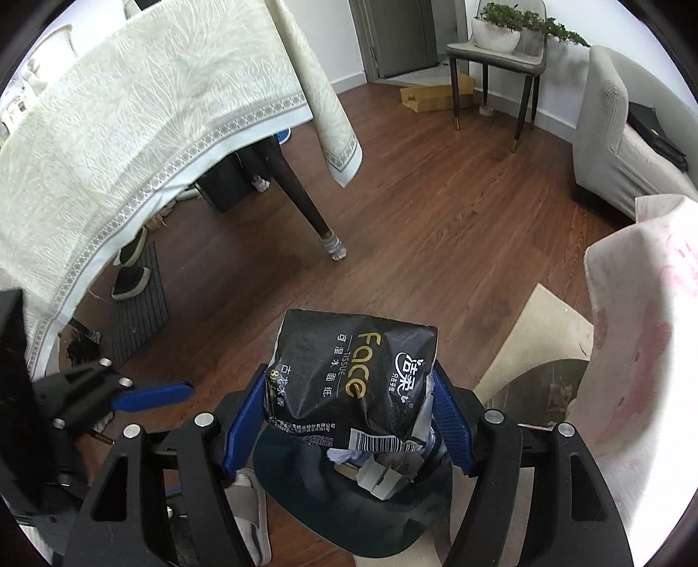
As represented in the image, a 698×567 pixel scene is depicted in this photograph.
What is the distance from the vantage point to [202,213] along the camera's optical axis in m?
1.056

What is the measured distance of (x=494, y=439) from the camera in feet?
0.208

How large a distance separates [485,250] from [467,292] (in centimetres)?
15.5

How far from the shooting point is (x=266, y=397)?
0.103m

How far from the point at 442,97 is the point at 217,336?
153.7cm

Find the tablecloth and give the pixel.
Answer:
[144, 127]

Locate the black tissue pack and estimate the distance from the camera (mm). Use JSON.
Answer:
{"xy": [356, 375], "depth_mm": 102}

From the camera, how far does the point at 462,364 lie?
54.1cm

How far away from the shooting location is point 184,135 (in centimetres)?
26.5

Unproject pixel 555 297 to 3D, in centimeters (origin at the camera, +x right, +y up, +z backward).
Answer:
(54.8, -0.9, -55.5)

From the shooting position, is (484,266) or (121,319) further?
(121,319)

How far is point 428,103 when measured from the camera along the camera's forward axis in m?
1.130

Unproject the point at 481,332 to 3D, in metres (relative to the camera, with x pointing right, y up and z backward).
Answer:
(0.310, -0.090, -0.565)

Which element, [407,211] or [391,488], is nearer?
[391,488]

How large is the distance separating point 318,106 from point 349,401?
408 millimetres

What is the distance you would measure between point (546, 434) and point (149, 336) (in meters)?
1.054

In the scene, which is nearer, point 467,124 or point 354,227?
point 354,227

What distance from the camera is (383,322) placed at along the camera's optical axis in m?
0.118

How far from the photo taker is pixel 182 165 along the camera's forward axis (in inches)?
11.26
